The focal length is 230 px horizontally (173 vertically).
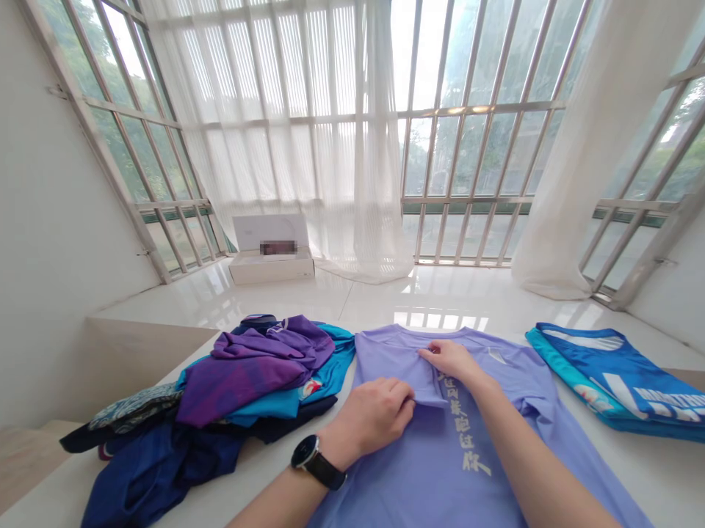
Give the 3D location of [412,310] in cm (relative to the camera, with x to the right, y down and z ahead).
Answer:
(36.7, 37.0, 137.7)

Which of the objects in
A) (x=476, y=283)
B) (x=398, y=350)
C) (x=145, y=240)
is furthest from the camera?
(x=476, y=283)

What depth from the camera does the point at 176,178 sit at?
1041mm

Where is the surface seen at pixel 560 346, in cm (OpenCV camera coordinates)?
(40.8, 21.2, 43.9)

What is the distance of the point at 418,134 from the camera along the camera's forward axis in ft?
2.94

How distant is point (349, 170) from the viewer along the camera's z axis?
3.097 feet

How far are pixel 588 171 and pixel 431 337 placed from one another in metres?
0.91

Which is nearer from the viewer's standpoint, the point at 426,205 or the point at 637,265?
the point at 637,265

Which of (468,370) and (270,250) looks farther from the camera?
(270,250)

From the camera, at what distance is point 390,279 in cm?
103.3

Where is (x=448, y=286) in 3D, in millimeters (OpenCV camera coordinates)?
(537, 162, 1252)

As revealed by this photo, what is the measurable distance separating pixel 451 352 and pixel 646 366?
0.33 meters

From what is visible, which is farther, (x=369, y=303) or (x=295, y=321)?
(x=369, y=303)

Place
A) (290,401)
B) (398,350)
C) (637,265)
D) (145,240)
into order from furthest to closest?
(145,240) → (637,265) → (398,350) → (290,401)

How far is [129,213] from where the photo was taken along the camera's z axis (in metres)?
0.86

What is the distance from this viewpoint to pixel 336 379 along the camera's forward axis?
0.41 m

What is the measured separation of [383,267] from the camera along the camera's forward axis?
1.08 m

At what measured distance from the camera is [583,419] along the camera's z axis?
0.34m

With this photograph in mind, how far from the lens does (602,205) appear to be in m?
0.77

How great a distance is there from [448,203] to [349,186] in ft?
1.49

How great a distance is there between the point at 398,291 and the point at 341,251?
17.88 inches

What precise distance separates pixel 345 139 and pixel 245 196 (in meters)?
0.60

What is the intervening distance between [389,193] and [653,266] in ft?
2.94
